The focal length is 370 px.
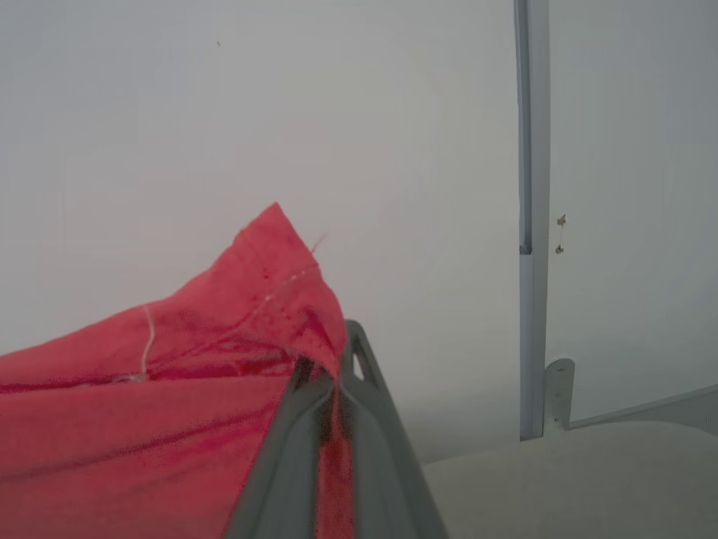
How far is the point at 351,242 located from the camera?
1.164 feet

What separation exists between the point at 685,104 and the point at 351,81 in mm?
372

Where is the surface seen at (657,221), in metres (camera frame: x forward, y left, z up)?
(0.460, -0.355, 0.057)

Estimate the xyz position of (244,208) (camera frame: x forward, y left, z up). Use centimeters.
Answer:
(32.1, 10.2, 5.4)

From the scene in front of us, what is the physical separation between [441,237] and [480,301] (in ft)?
0.298

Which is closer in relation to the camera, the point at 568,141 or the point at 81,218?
the point at 81,218

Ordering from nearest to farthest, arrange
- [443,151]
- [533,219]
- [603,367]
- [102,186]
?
[102,186] < [443,151] < [533,219] < [603,367]

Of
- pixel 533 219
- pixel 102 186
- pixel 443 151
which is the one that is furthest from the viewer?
pixel 533 219

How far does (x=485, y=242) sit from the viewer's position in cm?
39.0

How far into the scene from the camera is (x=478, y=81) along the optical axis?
33.6cm

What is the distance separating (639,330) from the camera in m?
0.521

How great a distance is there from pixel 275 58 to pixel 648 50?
0.369m

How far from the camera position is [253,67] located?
0.289m

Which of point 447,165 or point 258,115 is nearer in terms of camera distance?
point 258,115

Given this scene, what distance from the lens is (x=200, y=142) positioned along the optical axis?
0.296 metres

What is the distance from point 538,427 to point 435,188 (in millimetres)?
380

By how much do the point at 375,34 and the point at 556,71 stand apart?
0.185m

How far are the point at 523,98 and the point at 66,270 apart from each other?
45.1 cm

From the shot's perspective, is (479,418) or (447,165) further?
(479,418)

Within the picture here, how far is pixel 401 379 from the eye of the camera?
42.4cm

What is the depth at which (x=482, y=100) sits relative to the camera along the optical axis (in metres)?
0.343

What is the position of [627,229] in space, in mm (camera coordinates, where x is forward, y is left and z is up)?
(455, -316, 47)

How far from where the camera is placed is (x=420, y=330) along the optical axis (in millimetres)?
407
